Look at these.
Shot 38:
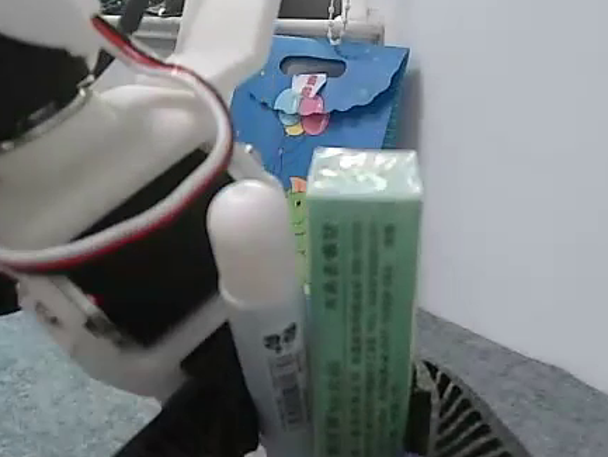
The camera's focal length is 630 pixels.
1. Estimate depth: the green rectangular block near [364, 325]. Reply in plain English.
Around 11.1 cm.
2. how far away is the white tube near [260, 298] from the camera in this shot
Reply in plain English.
That's 10.9 cm.
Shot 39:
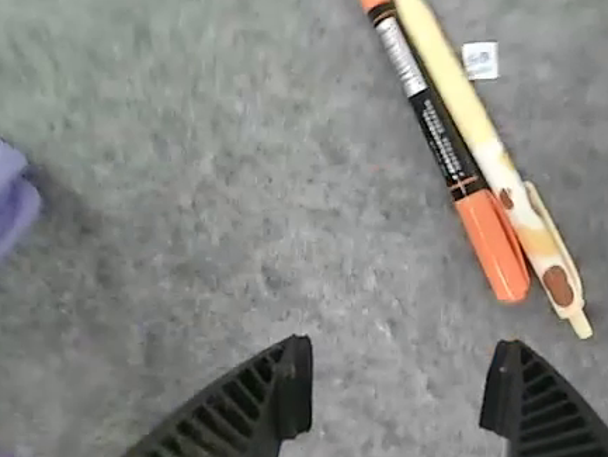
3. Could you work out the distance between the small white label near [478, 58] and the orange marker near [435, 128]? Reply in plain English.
About 3.3 cm.
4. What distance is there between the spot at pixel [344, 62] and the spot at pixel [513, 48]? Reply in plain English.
My estimate is 6.3 cm.
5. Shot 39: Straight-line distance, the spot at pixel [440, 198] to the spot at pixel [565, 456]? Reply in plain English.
My estimate is 14.6 cm.
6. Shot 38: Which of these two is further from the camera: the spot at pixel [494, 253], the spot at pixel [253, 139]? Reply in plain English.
The spot at pixel [253, 139] is farther.
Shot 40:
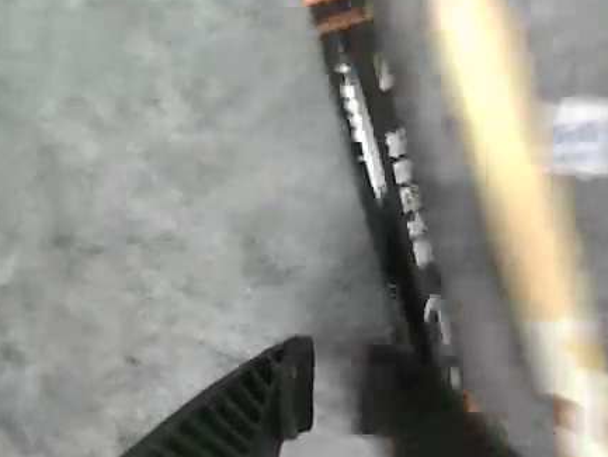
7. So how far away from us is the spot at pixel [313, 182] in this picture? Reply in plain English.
That's 12.1 cm.
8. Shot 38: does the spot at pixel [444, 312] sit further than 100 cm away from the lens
No
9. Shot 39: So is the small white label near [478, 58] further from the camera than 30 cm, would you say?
No
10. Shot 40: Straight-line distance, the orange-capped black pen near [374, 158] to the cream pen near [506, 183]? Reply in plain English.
Around 2.4 cm, point to point.
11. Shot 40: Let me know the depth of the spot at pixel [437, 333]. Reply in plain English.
I'd say 12.3 cm.
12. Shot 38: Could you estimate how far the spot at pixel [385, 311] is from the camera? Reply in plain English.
Approximately 11.0 cm.
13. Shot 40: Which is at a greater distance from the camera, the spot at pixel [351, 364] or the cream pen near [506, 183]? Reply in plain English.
the spot at pixel [351, 364]
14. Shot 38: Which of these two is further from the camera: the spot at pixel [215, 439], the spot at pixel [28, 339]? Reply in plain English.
The spot at pixel [28, 339] is further.
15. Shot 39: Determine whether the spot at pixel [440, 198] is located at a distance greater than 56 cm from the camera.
No
